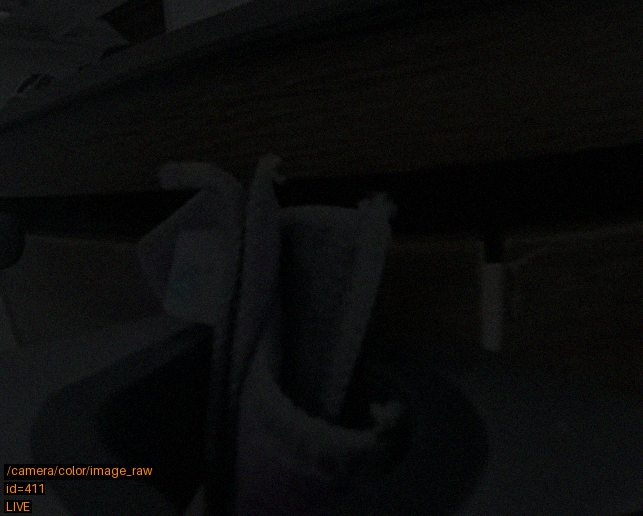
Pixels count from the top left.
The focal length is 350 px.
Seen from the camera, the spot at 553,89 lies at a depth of 8.7 cm.
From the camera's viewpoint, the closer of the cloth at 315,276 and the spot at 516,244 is the cloth at 315,276.
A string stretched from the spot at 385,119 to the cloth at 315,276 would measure 5.5 cm.
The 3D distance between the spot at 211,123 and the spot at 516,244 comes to 12.0 cm.
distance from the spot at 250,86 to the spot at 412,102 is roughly 5.9 cm
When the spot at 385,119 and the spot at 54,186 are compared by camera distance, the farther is the spot at 54,186.
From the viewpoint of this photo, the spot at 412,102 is 10.1 cm away.
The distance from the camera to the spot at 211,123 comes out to 12.5 cm.
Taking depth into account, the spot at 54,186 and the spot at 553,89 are 25.3 cm apart.
